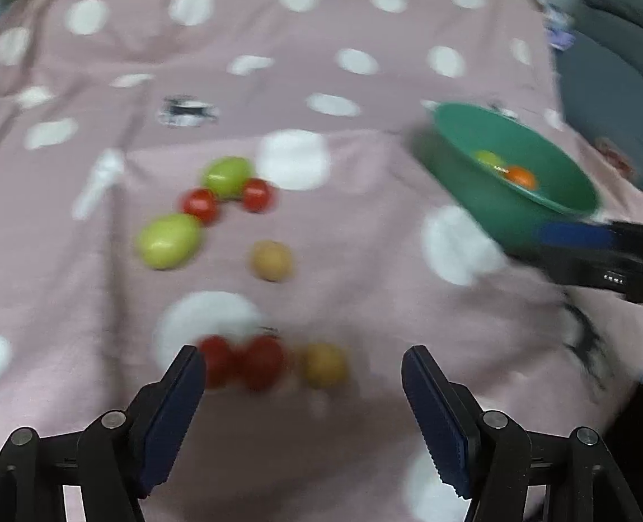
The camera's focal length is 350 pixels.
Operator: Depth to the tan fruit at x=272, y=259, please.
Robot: The depth is 22.7 cm.
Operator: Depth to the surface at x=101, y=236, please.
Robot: The depth is 19.7 cm.
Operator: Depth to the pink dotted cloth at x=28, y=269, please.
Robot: The depth is 19.7 cm.
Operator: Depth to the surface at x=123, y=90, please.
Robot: The depth is 41.3 cm.
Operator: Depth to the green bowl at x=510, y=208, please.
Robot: The depth is 24.9 cm.
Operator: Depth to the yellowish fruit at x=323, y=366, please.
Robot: The depth is 17.9 cm.
